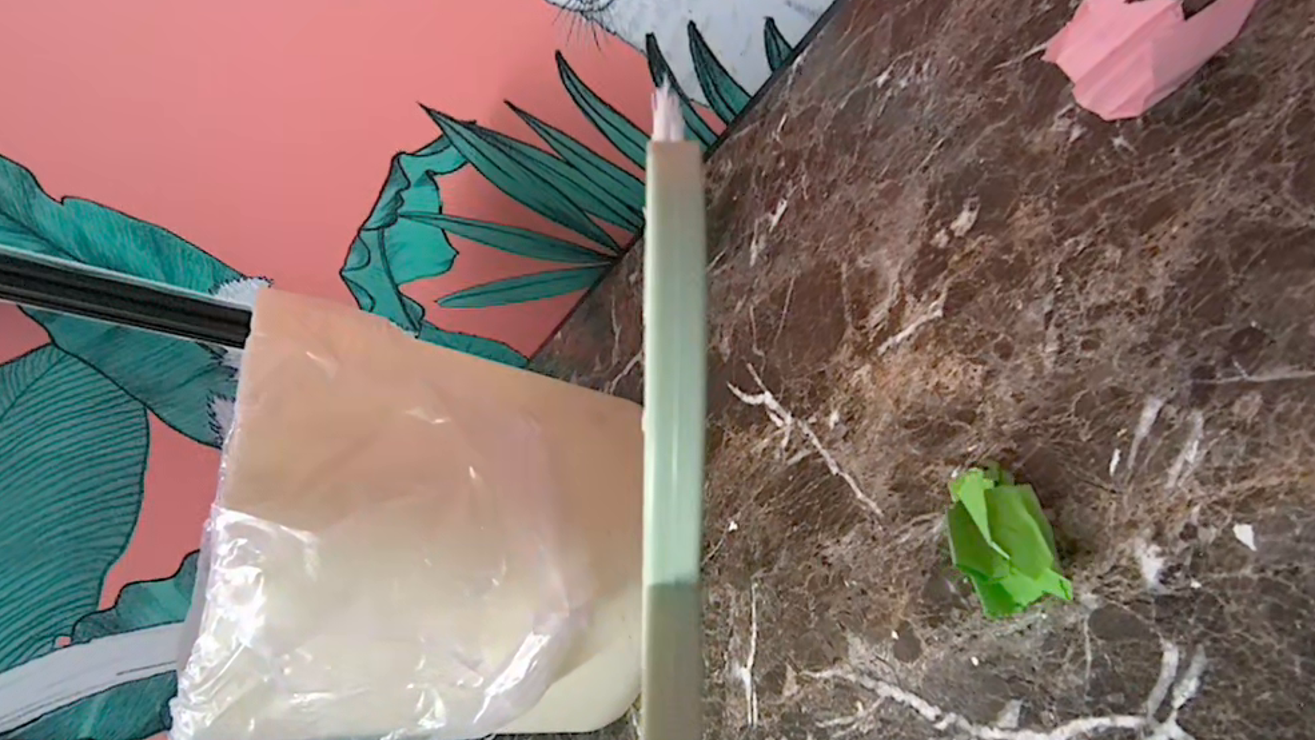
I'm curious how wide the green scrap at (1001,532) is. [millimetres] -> approx. 37 mm
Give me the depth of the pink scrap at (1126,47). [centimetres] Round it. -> approx. 32 cm
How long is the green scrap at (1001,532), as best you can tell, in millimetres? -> approx. 54 mm
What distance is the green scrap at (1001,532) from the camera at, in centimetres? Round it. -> approx. 33 cm
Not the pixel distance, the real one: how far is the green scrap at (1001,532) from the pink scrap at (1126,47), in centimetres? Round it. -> approx. 17 cm
